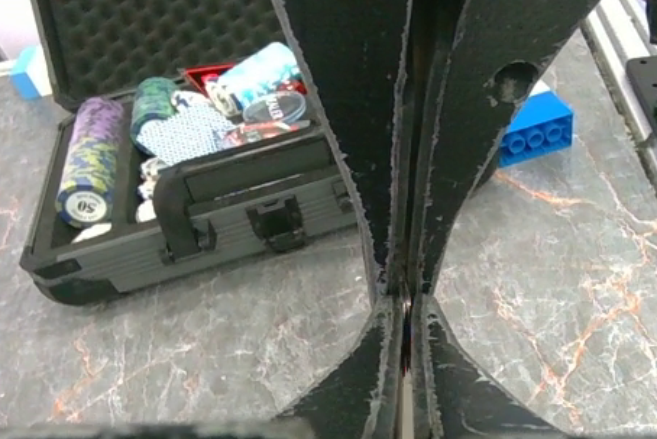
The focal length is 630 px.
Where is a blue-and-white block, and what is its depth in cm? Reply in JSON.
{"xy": [29, 74], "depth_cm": 67.7}
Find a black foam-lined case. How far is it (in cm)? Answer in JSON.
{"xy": [143, 13], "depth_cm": 58.7}
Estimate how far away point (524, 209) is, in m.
0.46
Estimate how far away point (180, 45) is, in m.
0.58
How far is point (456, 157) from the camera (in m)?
0.11
